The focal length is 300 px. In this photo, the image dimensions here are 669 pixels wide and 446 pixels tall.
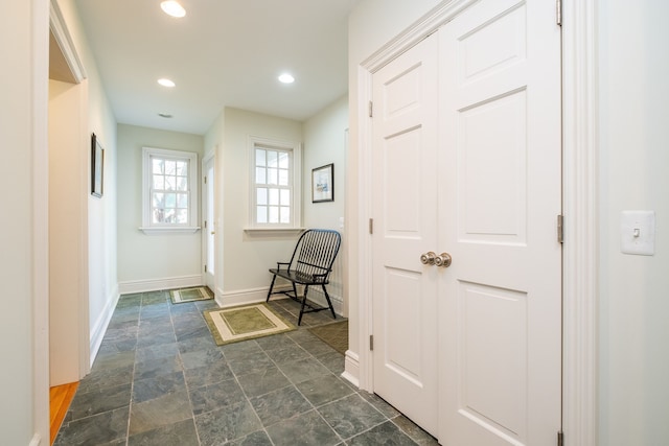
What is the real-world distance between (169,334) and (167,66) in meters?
2.47

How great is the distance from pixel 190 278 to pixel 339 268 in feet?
8.87

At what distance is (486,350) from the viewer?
4.14ft

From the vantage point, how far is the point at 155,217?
4.61 metres

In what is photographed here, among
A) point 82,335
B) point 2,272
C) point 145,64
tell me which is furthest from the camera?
point 145,64

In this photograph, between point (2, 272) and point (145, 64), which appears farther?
point (145, 64)

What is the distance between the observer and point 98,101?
2.81m

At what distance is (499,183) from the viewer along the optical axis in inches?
47.9

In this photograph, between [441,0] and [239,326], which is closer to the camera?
[441,0]

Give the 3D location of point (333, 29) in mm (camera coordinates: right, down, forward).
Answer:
(-4, -1430, 2240)

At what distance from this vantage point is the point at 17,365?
107 centimetres

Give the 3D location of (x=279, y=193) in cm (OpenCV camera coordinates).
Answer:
(-77, -41, 423)

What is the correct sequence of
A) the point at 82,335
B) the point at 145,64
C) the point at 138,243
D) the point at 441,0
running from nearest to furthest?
the point at 441,0
the point at 82,335
the point at 145,64
the point at 138,243

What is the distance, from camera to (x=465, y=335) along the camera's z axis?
4.38 feet

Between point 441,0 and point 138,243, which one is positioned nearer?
point 441,0

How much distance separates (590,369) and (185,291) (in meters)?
4.66

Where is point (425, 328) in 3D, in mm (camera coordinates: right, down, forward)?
(459, 530, 1520)

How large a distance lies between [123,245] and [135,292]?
0.70 meters

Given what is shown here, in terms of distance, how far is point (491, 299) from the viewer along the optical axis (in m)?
1.24

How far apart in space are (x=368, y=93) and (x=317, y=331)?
216cm

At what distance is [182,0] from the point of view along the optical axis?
6.30 ft

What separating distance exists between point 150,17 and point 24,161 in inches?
60.3

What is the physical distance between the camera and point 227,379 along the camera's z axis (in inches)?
80.4
